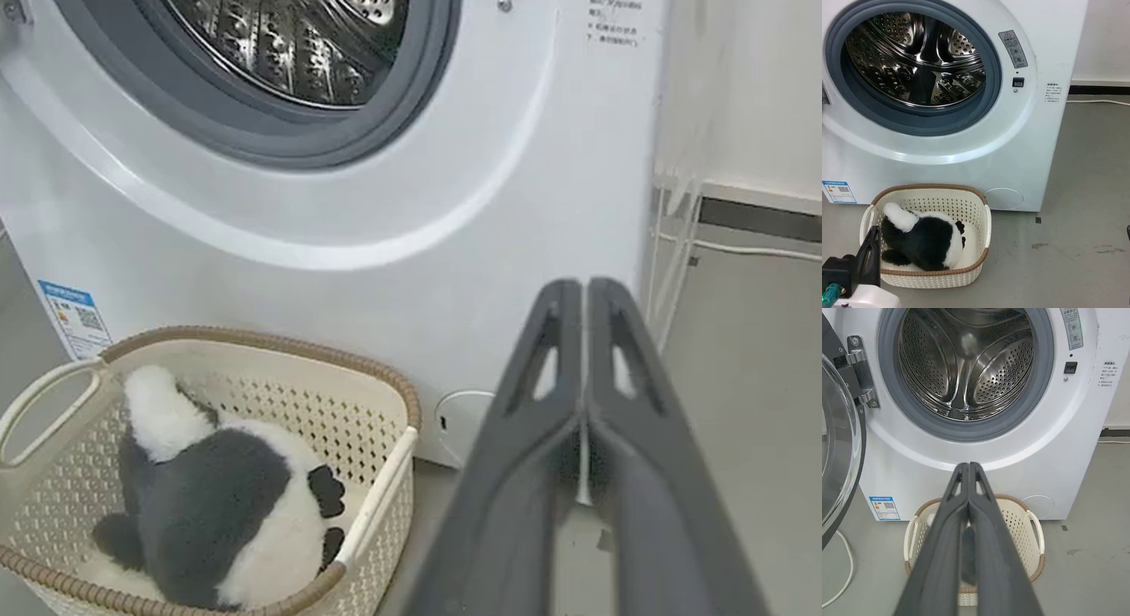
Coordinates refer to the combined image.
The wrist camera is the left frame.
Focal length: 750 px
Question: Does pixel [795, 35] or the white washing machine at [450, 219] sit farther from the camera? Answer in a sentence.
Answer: Between pixel [795, 35] and the white washing machine at [450, 219], the object deeper in the scene is pixel [795, 35].

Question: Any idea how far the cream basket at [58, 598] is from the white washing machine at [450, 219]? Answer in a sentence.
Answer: Measured in 3D, the distance from the cream basket at [58, 598] to the white washing machine at [450, 219] is 36.1 cm.

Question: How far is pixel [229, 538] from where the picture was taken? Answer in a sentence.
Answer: The camera is separated from pixel [229, 538] by 58.2 cm.

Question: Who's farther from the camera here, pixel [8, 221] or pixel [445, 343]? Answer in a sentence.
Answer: As for pixel [8, 221] and pixel [445, 343], the farther away is pixel [8, 221].

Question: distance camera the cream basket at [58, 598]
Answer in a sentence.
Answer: From where the picture was taken, the cream basket at [58, 598] is about 55.1 cm away.

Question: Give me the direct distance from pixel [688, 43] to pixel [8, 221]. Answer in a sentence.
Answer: A string stretched from pixel [688, 43] to pixel [8, 221] would measure 63.2 cm.

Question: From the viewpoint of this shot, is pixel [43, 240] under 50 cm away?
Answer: nope

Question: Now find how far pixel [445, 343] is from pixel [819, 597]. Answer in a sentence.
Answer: As the crow flies, pixel [819, 597] to pixel [445, 343] is 38.1 cm.

